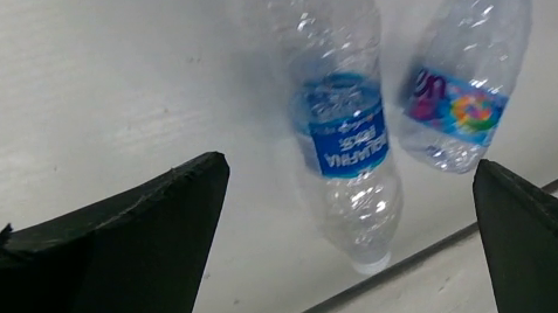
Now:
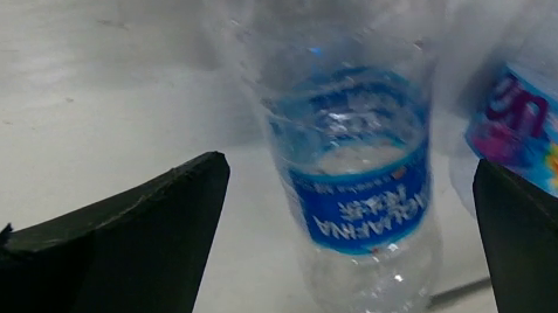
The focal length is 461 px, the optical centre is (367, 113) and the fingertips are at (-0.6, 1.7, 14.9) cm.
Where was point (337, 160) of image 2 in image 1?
[336, 115]
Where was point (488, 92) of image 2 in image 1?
[413, 84]
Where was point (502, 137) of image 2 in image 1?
[425, 104]
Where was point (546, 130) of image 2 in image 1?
[448, 93]
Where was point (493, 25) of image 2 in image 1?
[408, 43]
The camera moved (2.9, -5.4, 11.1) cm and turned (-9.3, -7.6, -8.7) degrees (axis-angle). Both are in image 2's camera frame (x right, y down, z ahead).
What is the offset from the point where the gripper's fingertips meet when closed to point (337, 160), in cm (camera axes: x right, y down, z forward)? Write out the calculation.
In image 1: (336, 115)
Lens distortion: small
With the camera's turn undone = (336, 115) rotated by (9.3, 7.6, 8.7) degrees = (403, 40)
Disparity in y = 40 - 160 = -120 px
Pixels from centre = 40 - 113 = -73 px
Depth = (focal length · move down - pixels from centre · move ahead) / disparity = (461 · (-5.4) - (-73) · 11.1) / (-120) = (-2489.4 - (-810.3)) / (-120) = -1679.1 / (-120) = 14.0 cm
Right of the camera = (x - centre x) · depth / focal length = (337 - 367) · 14.0 / 461 = -0.9 cm
Down from the camera = (y - centre y) · depth / focal length = (160 - 113) · 14.0 / 461 = 1.4 cm
From the fingertips = (right, down, depth) - fingertips = (-0.9, 1.4, 14.0) - (-0.6, 1.7, 14.9) = (-0.3, -0.3, -0.9) cm
Would the fingertips close on that exact spot? yes
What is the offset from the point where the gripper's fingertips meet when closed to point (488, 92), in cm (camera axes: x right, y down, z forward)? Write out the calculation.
In image 1: (413, 84)
Lens distortion: small
With the camera's turn undone = (413, 84) rotated by (9.3, 7.6, 8.7) degrees = (488, 19)
Disparity in y = 19 - 92 = -73 px
Pixels from centre = 19 - 113 = -94 px
Depth = (focal length · move down - pixels from centre · move ahead) / disparity = (461 · (-5.4) - (-94) · 11.1) / (-73) = (-2489.4 - (-1043.4)) / (-73) = -1446 / (-73) = 19.8 cm
Right of the camera = (x - centre x) · depth / focal length = (488 - 367) · 19.8 / 461 = 5.2 cm
Down from the camera = (y - centre y) · depth / focal length = (92 - 113) · 19.8 / 461 = -0.9 cm
From the fingertips = (right, down, depth) - fingertips = (5.2, -0.9, 19.8) - (-0.6, 1.7, 14.9) = (5.8, -2.6, 4.9) cm
Would the fingertips close on that exact spot? no
